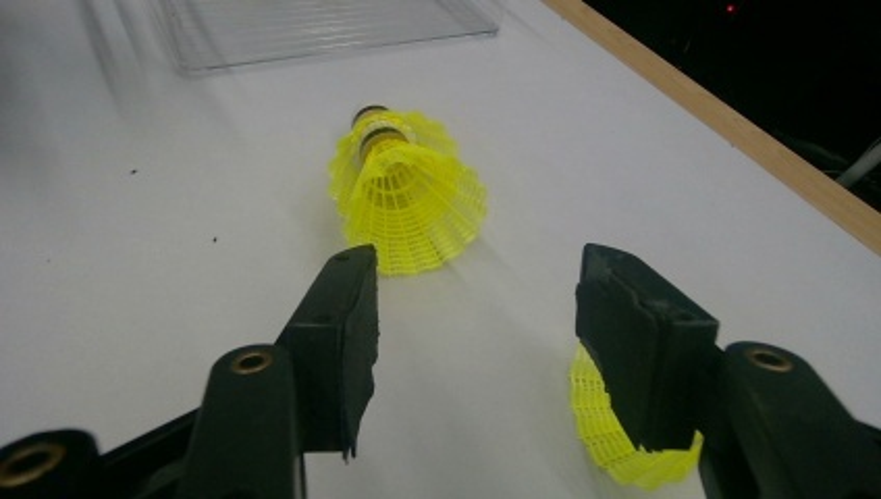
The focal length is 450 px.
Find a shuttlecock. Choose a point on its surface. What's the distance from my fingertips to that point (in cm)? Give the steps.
Where the fingertips would meet: pixel (475, 275), depth ~ 11.2 cm
Shuttlecock: pixel (408, 192), depth ~ 22.7 cm
Ahead = object depth - fingertip depth = 22.7 - 11.2 = 11.5 cm
Right of the fingertips ~ -2.4 cm
Down from the fingertips ~ -3.5 cm
Straight-line distance = sqrt(ahead**2 + right**2 + down**2) = sqrt(11.5**2 + (-2.4)**2 + (-3.5)**2) = 12.3 cm
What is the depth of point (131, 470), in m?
0.060
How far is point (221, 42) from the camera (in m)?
0.305
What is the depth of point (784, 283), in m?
0.262
